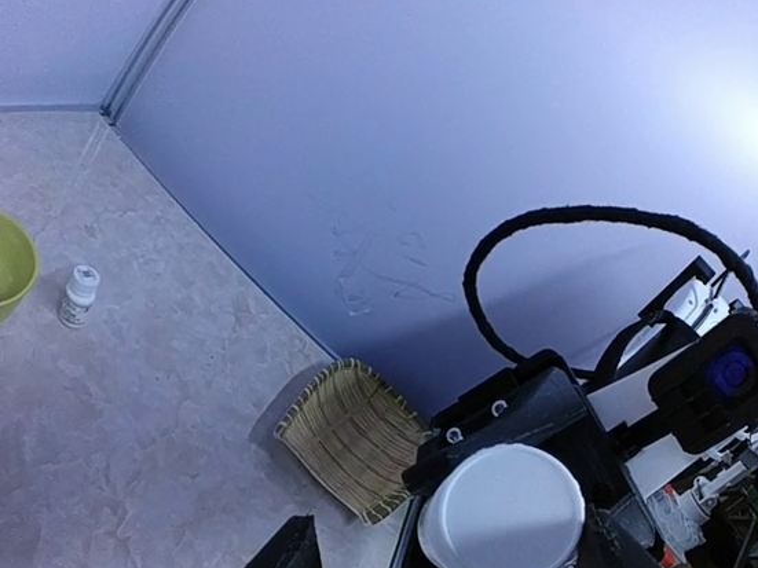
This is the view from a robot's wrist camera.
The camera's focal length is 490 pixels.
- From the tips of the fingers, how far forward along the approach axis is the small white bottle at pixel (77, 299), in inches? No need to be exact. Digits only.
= 9
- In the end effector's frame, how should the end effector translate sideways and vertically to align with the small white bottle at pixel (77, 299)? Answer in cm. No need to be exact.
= left 30 / down 6
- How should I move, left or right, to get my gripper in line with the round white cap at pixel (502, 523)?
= right
